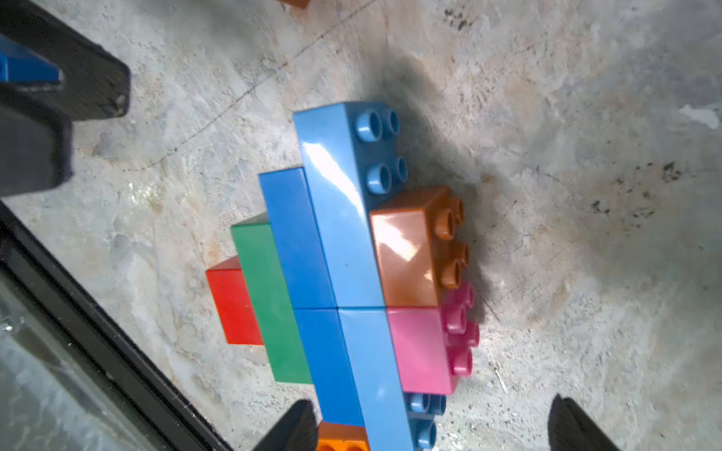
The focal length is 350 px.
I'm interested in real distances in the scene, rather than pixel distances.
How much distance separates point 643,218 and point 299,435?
0.393 feet

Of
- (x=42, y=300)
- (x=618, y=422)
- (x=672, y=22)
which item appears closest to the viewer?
(x=672, y=22)

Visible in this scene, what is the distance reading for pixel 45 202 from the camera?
0.245 meters

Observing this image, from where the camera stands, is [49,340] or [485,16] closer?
[485,16]

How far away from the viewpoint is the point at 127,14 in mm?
175

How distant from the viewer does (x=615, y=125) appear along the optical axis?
101 mm

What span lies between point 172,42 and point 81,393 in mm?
247

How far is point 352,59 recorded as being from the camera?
13.4 cm

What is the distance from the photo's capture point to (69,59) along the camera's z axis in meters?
0.115

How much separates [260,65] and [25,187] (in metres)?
0.090

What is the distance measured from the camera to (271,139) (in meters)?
0.160

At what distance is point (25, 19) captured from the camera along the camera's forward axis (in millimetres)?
108

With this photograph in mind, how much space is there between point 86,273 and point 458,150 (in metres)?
0.240

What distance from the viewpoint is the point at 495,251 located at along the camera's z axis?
0.130 meters

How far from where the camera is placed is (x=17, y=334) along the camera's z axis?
0.304 meters

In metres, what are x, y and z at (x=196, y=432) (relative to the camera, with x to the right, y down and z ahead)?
(-0.102, 0.123, 0.250)

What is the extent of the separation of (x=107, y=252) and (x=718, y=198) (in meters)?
0.291

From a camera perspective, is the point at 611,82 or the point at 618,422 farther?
the point at 618,422

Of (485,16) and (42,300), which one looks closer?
(485,16)

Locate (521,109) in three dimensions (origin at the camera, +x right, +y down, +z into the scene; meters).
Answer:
(0.055, -0.037, 0.112)

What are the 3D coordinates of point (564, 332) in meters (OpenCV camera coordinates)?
(0.079, 0.039, 0.126)

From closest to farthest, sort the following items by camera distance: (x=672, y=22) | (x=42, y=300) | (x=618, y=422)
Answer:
1. (x=672, y=22)
2. (x=618, y=422)
3. (x=42, y=300)

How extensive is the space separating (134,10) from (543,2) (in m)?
0.171
